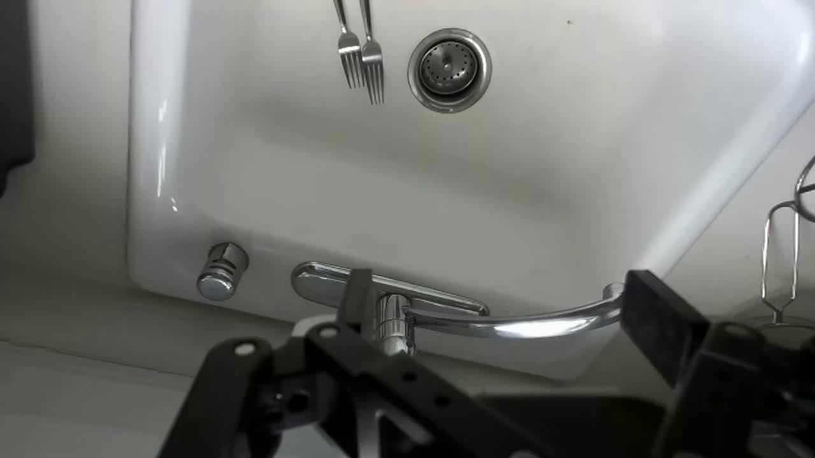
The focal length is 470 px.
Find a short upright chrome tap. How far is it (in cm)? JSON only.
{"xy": [394, 326], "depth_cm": 53.6}
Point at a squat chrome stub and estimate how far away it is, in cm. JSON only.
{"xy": [224, 270], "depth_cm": 50.8}
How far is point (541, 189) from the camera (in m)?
0.728
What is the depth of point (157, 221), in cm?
51.2
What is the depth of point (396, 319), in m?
0.544
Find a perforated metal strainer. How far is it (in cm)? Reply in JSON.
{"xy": [447, 70], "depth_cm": 63.6}
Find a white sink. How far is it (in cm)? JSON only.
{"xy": [305, 177], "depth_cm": 65.5}
